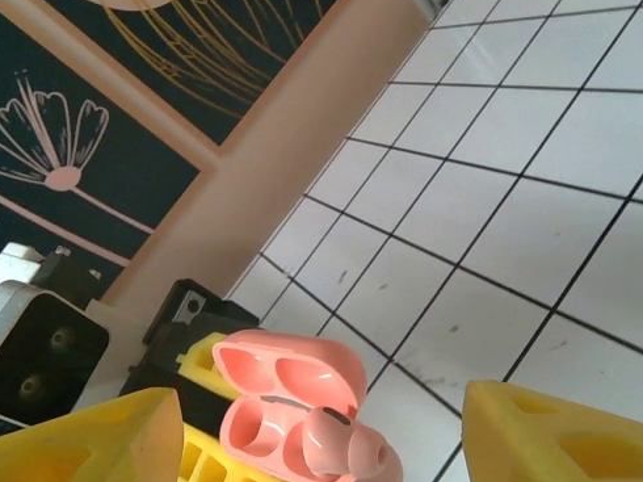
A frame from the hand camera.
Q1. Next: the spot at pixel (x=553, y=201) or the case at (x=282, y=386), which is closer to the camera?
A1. The case at (x=282, y=386)

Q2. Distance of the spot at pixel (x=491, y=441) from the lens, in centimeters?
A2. 8.0cm

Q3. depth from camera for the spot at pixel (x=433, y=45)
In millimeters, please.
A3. 702mm

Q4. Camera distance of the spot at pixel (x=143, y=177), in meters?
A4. 0.686m

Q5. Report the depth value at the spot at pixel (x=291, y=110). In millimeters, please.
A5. 756mm

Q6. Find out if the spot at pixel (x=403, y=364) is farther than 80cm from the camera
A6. No

